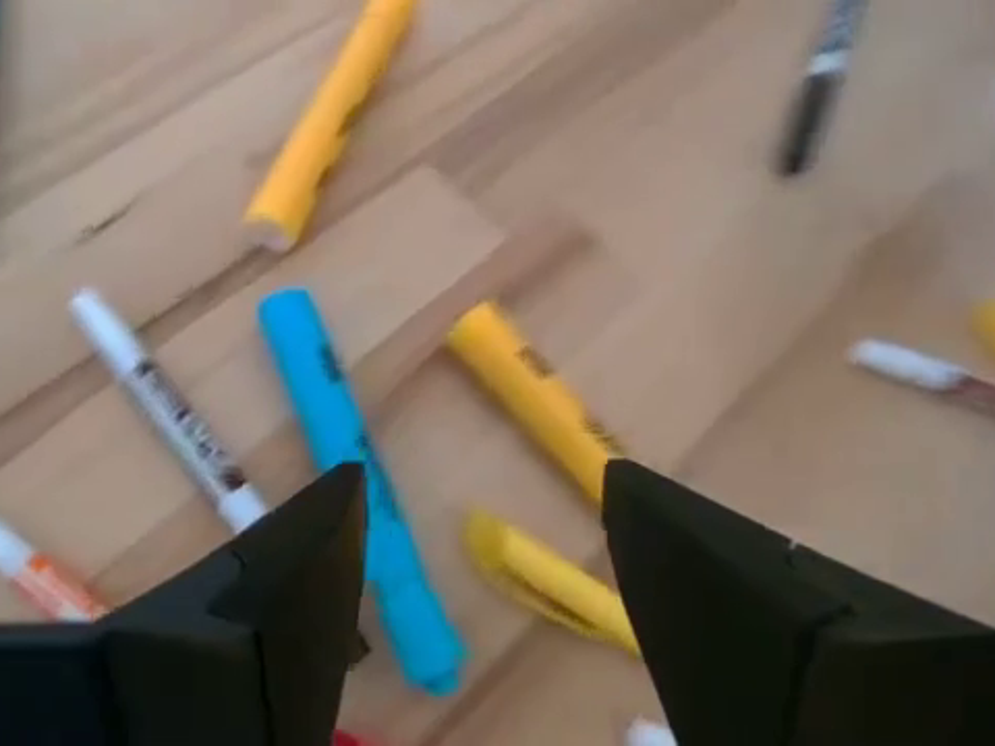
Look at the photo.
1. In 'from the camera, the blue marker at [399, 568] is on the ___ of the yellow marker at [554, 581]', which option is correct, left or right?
Left
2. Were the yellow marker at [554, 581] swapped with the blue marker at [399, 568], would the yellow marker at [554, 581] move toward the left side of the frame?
Yes
